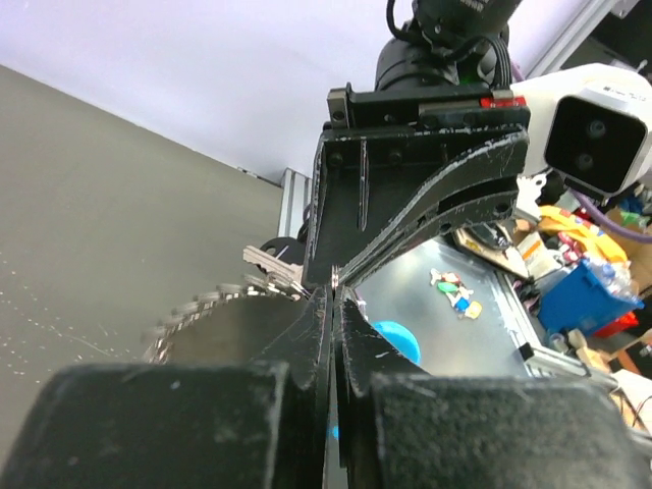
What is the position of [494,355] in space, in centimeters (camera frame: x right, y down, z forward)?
(29.5, 19.8, 71.5)

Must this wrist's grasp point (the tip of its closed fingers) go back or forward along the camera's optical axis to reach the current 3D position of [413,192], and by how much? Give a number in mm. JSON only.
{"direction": "forward", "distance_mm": 38}

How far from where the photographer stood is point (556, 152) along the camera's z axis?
210 mm

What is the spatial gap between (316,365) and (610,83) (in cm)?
21.4

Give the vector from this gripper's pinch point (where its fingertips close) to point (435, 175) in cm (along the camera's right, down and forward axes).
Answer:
(4.7, -5.1, 3.2)

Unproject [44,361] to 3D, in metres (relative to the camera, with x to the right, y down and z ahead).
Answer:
(-0.260, 0.105, 0.356)

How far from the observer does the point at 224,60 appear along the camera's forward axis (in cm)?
65.5

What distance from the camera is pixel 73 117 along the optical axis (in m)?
0.600

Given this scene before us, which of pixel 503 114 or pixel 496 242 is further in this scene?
pixel 496 242

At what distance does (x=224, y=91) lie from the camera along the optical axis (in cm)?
68.8

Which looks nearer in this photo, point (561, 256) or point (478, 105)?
point (478, 105)

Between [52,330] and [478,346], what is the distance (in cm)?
63.2

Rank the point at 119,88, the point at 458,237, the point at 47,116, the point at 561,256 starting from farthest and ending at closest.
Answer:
the point at 561,256
the point at 458,237
the point at 119,88
the point at 47,116

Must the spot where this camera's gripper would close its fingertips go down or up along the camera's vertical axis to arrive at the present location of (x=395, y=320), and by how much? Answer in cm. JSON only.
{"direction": "down", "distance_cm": 10.2}

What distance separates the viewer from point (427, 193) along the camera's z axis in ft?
0.589

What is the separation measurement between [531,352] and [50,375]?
74.2 centimetres

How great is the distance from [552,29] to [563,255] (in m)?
2.422

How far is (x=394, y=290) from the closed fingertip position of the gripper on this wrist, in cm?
56.4

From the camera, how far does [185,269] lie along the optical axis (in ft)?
1.668

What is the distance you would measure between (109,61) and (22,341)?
1.626 ft

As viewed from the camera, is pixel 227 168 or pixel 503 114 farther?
pixel 227 168

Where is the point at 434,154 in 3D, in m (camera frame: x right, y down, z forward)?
(0.050, -0.044, 0.194)

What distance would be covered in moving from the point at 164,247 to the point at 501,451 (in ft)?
1.766

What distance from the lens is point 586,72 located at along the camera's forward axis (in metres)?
0.204

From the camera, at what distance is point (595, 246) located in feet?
9.000

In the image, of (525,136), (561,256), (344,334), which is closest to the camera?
(344,334)

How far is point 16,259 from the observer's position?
407mm
